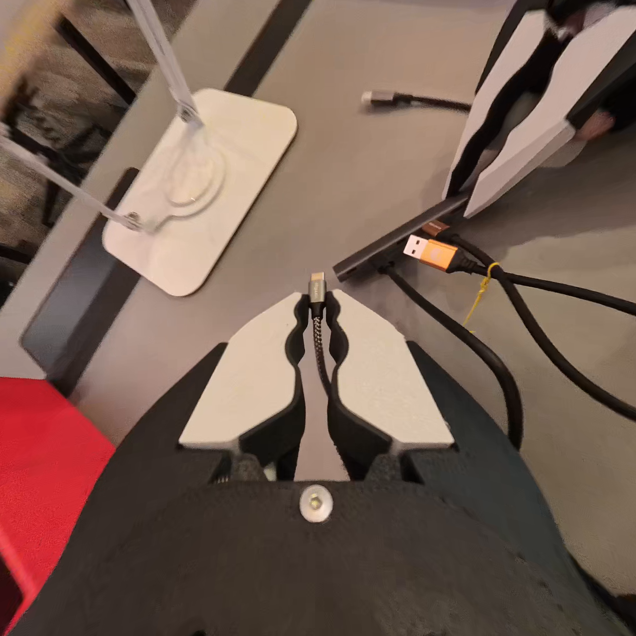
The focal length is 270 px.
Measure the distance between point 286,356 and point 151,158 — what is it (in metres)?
0.364

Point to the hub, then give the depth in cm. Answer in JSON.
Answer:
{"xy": [396, 240], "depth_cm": 19.4}

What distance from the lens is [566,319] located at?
0.176 meters

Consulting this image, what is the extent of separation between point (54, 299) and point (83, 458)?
21.6 cm

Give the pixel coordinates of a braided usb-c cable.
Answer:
(320, 339)

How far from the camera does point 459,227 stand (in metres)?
0.208

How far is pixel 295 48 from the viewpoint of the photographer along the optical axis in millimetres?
298

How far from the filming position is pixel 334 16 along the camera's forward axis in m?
0.291

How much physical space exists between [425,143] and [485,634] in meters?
0.283

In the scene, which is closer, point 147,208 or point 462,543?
point 462,543

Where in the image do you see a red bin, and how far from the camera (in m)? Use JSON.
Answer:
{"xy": [44, 464], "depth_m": 0.191}

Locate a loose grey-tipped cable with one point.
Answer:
(382,98)

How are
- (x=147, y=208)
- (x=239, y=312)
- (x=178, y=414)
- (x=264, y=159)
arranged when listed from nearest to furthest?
(x=178, y=414) → (x=239, y=312) → (x=264, y=159) → (x=147, y=208)

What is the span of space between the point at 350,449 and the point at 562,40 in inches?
9.62

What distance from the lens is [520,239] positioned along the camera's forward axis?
19.4 cm

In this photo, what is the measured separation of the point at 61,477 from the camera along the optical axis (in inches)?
7.43

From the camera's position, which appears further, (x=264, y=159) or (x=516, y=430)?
(x=264, y=159)

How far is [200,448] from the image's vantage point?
6.2 cm

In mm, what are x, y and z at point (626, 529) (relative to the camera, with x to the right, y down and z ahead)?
(171, 118, 148)

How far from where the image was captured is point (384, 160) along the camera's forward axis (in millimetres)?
238

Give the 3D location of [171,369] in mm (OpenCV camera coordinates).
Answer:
(-140, 49, 254)
